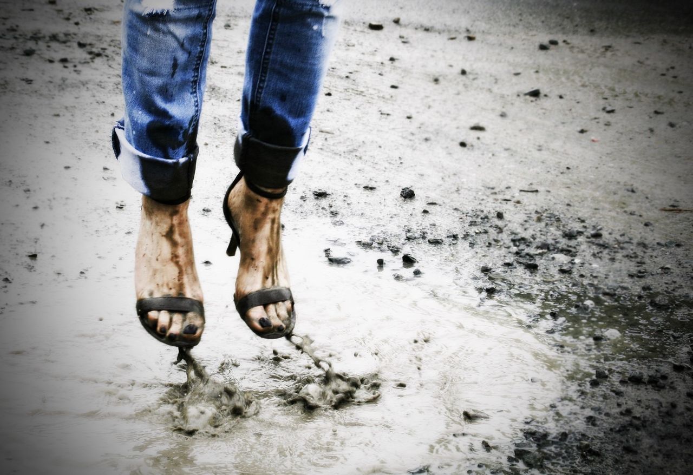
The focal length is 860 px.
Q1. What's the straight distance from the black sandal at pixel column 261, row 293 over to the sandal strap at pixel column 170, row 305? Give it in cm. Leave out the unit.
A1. 12.3

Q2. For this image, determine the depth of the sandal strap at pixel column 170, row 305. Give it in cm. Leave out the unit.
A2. 110.4

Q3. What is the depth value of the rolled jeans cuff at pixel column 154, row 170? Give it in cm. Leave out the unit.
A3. 105.6

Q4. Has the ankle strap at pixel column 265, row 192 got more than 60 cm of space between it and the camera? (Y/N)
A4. Y

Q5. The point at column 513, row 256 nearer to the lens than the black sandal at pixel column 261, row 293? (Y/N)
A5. N

